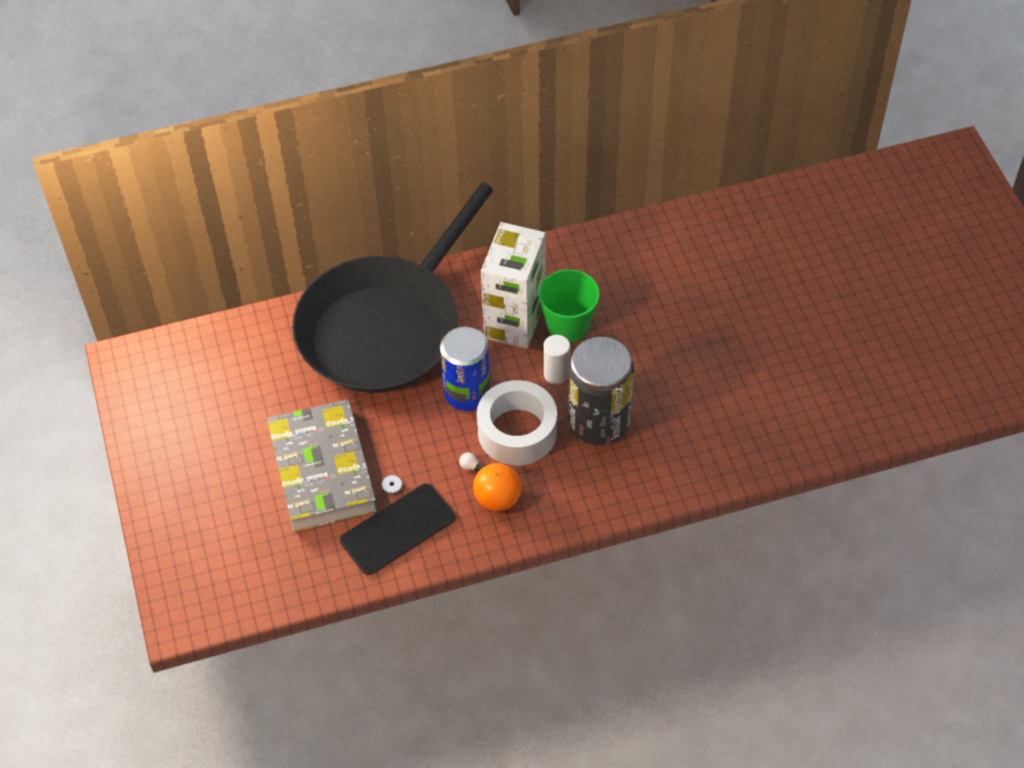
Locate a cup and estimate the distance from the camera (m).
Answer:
[568,303], 2.587 m

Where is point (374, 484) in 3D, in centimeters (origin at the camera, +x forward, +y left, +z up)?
(243.3, 19.1, -14.0)

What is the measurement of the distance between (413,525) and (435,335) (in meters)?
0.323

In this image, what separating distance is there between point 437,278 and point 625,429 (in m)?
0.368

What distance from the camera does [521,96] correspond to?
2832 millimetres

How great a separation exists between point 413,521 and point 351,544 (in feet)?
0.295

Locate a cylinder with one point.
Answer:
[556, 359]

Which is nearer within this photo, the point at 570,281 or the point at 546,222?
the point at 570,281

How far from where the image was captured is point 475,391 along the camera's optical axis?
2.459 m

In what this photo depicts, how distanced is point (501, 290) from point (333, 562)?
1.464ft

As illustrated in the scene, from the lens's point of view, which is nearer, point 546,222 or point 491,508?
point 491,508

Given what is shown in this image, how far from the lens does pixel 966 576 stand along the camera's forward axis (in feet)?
9.914

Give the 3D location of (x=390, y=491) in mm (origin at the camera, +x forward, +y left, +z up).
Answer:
(2414, 167, -148)

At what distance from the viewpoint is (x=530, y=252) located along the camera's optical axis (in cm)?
245.6

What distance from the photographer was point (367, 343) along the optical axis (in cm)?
256.5

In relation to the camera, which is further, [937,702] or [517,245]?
[937,702]

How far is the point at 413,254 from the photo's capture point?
3.075 meters

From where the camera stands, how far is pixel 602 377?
2.348 metres

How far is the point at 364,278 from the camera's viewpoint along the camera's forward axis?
2615 millimetres
